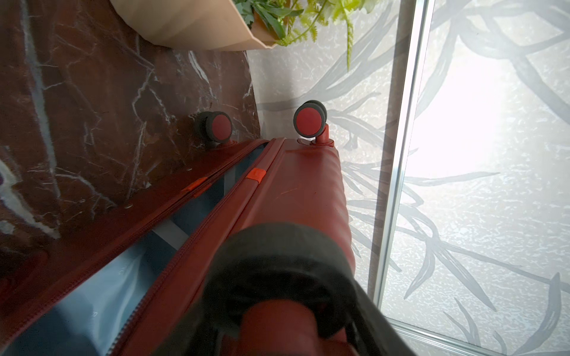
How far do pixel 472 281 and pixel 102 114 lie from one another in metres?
0.949

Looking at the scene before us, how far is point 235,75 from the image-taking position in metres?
0.483

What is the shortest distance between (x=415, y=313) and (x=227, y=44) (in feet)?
3.240

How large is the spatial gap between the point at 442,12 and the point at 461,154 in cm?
28.1

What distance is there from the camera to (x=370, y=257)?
71.7 centimetres

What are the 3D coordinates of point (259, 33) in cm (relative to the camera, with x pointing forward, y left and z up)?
(29.5, 3.7, 19.9)

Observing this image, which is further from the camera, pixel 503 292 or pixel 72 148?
pixel 503 292

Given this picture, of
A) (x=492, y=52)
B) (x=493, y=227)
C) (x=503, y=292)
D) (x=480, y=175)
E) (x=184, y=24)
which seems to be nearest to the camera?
(x=184, y=24)

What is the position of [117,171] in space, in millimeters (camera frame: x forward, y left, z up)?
(271, 226, 7)

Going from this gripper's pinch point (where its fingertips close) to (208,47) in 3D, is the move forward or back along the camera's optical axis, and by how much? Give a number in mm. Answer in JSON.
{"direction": "forward", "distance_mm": 177}

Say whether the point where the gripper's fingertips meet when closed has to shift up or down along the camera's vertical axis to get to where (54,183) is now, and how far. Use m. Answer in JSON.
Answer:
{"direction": "up", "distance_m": 0.044}

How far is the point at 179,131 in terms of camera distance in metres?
0.354

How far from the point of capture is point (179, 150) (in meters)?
0.357

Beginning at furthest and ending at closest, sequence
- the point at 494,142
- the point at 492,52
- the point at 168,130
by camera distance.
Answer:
the point at 494,142 → the point at 492,52 → the point at 168,130

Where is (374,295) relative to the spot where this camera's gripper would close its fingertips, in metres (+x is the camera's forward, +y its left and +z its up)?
(0.649, -0.337, -0.361)

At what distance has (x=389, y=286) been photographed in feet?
2.431

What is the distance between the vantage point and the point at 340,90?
500 millimetres

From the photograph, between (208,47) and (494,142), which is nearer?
(208,47)

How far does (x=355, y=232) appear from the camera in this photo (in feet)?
2.269

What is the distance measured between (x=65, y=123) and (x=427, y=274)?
90.7cm

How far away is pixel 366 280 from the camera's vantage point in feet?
2.548

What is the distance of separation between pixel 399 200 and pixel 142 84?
1.961ft

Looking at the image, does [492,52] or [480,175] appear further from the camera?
[480,175]

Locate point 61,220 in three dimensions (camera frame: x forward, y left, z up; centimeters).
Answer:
(22.4, 25.0, -4.6)

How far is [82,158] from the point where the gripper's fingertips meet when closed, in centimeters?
28.8

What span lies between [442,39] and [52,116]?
613 millimetres

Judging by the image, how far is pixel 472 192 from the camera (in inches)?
19.44
